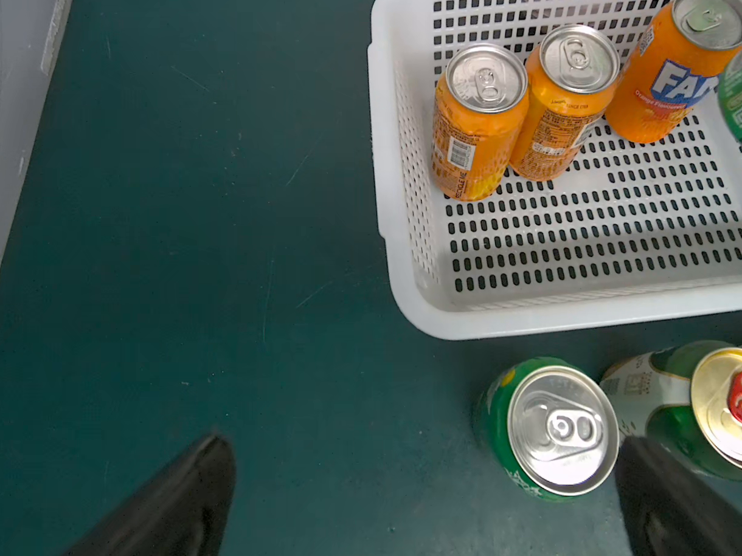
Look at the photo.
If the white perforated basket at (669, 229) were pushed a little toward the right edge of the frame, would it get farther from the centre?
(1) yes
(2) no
(1) yes
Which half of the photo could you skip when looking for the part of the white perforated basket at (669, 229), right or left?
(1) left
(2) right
(1) left
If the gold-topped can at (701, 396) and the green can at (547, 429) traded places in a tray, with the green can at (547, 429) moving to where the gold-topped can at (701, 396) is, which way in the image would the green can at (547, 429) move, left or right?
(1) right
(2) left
(1) right
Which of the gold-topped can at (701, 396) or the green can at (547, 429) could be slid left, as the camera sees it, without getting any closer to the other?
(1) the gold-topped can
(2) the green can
(2) the green can
